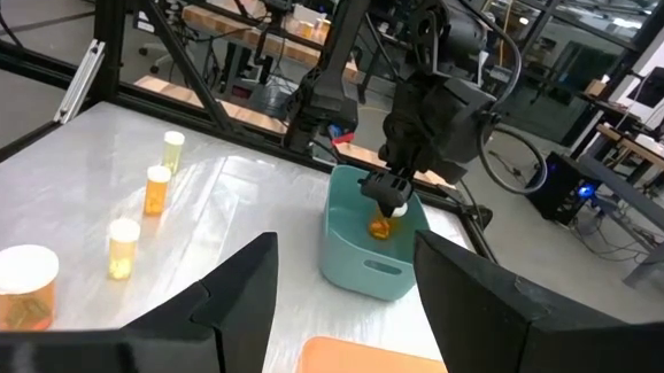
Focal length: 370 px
Input: Which is the more faraway one, the surface at 160,187 or the surface at 616,168?
Output: The surface at 616,168.
Input: How much farther from the viewer is the surface at 541,106 than the surface at 641,233? I need it in meters.
Output: 1.66 m.
Input: Give me the depth of the surface at 653,219. I need it in meters.
Output: 2.57 m.
Input: What is the Euclidean distance between the surface at 160,187 and the surface at 541,106? I need it in meters.
Output: 5.00 m.
Input: Compute the depth of the surface at 546,74 in camera coordinates. I need it in meters.
Output: 4.34 m.
